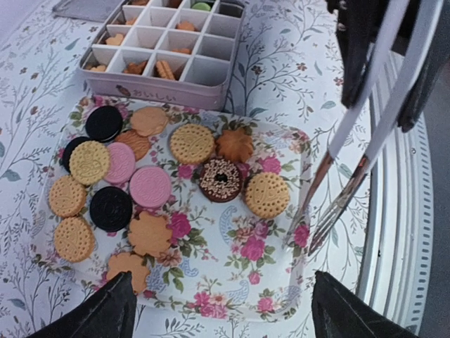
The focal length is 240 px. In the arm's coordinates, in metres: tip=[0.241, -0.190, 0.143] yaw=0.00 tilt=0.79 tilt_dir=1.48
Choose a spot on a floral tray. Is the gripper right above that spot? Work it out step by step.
Floral tray: at (226, 267)
Where the gripper would land: (209, 265)
Offset right in the picture ≈ 0.016 m
Offset up in the picture ≈ -0.002 m
Picture right, in the arm's axes = (cos(yaw), sin(yaw)) = (cos(0.00), sin(0.00)) = (1.000, 0.000)
Picture up, in the arm's axes = (-sin(yaw), cos(yaw)) = (0.000, 1.000)
Move = offset right × picture right + offset up × picture up = 0.016 × (1.000, 0.000) + (-0.002) × (0.000, 1.000) = (0.016, -0.002) m
Goal = tip + move = (0.241, -0.190) + (0.016, -0.002) = (0.257, -0.192) m
Length of the move = √(0.016² + (-0.002)²) = 0.016 m
Lined up (within 0.02 m)? 0.016 < 0.02, so yes
